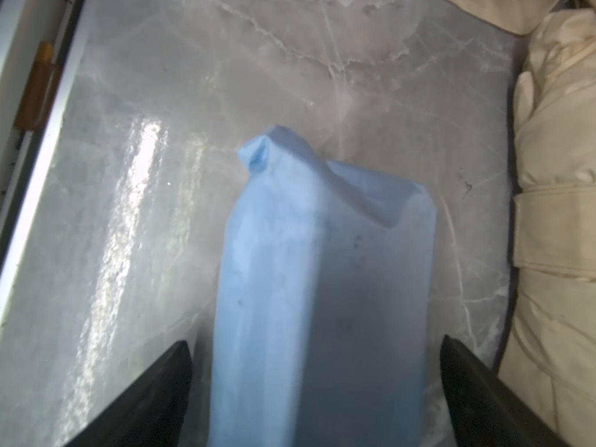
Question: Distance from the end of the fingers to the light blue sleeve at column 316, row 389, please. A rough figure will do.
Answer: 2 centimetres.

